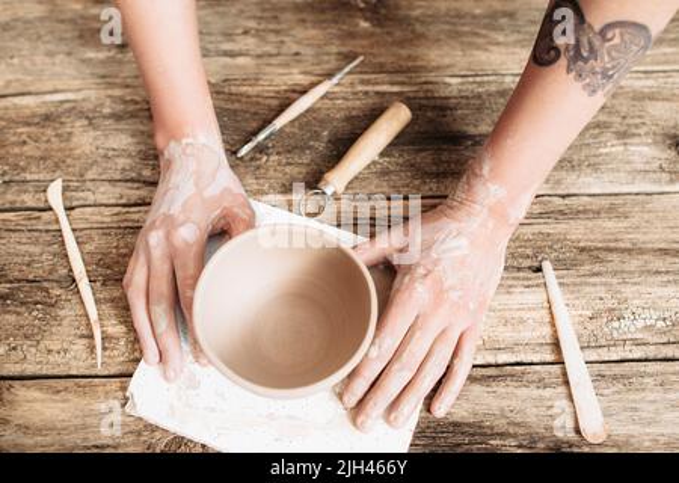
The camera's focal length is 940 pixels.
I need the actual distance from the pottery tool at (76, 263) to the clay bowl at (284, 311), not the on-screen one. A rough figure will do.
19 centimeters.
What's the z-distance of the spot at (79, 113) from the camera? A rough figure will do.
85 centimeters.
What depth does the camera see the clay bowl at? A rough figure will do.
71 centimeters.
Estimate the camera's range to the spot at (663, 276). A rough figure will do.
78 centimeters.
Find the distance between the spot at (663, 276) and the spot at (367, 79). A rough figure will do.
31 centimeters.
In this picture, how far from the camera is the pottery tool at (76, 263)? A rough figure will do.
77 centimeters.
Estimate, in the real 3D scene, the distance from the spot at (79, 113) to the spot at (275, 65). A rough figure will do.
18 centimeters.
